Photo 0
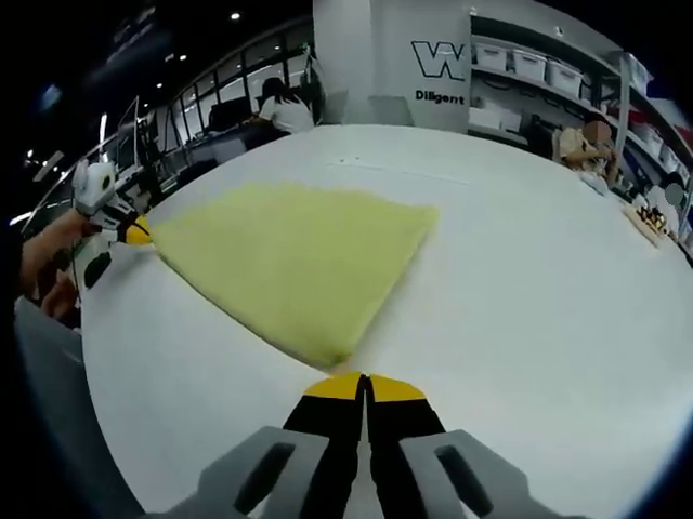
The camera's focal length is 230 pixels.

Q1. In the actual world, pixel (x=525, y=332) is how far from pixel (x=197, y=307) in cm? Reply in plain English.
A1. Between pixel (x=525, y=332) and pixel (x=197, y=307), the distance is 28.5 cm.

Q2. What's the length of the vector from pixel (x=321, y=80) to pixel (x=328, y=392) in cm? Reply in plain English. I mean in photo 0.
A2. A string stretched from pixel (x=321, y=80) to pixel (x=328, y=392) would measure 273.0 cm.

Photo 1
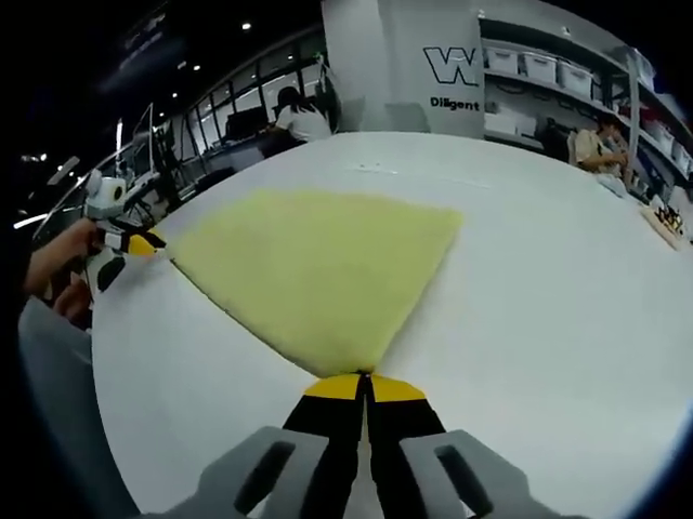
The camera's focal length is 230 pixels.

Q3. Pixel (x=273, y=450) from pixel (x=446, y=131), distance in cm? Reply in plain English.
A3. The actual distance between pixel (x=273, y=450) and pixel (x=446, y=131) is close to 268.0 cm.

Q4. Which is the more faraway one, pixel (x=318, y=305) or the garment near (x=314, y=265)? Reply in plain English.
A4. Of the pair pixel (x=318, y=305) and the garment near (x=314, y=265), the one farther out is the garment near (x=314, y=265).

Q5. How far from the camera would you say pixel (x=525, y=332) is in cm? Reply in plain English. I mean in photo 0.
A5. From where the picture was taken, pixel (x=525, y=332) is about 13.9 cm away.

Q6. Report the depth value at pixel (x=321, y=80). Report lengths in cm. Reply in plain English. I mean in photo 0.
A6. Seen from the camera, pixel (x=321, y=80) lies at a depth of 179.0 cm.

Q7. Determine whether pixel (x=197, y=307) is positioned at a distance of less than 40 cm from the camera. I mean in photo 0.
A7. yes

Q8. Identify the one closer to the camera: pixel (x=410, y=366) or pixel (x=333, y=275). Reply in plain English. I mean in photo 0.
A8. Out of pixel (x=410, y=366) and pixel (x=333, y=275), closest to the camera is pixel (x=410, y=366).

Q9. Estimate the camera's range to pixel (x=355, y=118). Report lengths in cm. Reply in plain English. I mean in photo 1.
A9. The image puts pixel (x=355, y=118) at a depth of 165.5 cm.

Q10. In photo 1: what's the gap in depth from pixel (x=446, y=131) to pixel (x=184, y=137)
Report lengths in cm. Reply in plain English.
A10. The range offset of pixel (x=184, y=137) beyond pixel (x=446, y=131) is 177.2 cm.

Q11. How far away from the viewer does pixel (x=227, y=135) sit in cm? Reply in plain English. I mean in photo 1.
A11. From where the picture was taken, pixel (x=227, y=135) is about 202.9 cm away.

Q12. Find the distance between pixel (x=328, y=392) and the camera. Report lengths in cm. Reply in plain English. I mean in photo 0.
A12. The distance from the camera to pixel (x=328, y=392) comes out to 8.4 cm.

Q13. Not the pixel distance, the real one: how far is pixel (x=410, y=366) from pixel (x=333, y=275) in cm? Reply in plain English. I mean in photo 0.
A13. The direct distance between pixel (x=410, y=366) and pixel (x=333, y=275) works out to 9.5 cm.

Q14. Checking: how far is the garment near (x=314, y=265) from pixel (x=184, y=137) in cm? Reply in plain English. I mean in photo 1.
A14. From the garment near (x=314, y=265) to pixel (x=184, y=137) it is 662.5 cm.

